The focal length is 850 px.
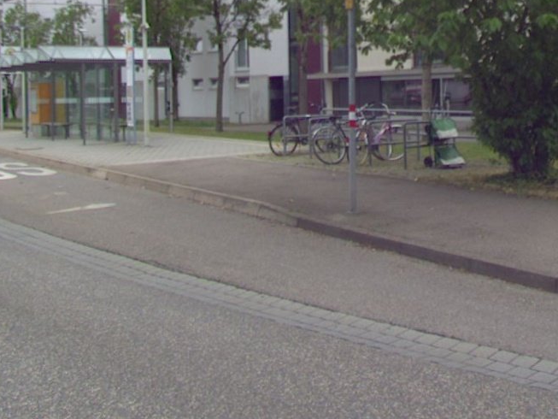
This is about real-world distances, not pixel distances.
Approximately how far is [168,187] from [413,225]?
550 cm

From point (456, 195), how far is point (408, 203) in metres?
0.96

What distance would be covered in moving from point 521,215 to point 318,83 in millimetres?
31706

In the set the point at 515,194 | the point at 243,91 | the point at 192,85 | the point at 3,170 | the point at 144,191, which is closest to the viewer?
the point at 515,194

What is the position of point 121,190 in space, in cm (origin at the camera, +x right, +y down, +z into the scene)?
(-261, -33, 1442)

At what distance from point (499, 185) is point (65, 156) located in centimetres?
1151

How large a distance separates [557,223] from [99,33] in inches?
2040

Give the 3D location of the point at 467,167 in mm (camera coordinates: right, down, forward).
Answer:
(3204, -694, 14318)

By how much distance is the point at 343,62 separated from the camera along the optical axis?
40164mm

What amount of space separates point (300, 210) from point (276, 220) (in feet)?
1.13

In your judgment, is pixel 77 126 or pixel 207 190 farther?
pixel 77 126

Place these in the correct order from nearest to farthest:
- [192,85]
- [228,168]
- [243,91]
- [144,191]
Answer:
[144,191] < [228,168] < [243,91] < [192,85]

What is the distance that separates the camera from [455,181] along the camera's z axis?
12.3 m

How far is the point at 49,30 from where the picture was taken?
5471 centimetres

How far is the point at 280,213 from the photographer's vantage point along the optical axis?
10.5m

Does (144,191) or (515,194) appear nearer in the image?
(515,194)

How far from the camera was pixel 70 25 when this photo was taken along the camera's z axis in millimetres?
55604

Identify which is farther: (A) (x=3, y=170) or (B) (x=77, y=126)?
(B) (x=77, y=126)

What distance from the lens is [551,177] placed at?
11832 millimetres

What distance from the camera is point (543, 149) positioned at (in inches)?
458

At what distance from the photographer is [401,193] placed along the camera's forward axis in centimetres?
1147

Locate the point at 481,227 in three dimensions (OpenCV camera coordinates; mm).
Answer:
(2088, 177, 8774)

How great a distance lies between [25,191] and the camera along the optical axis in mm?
14825
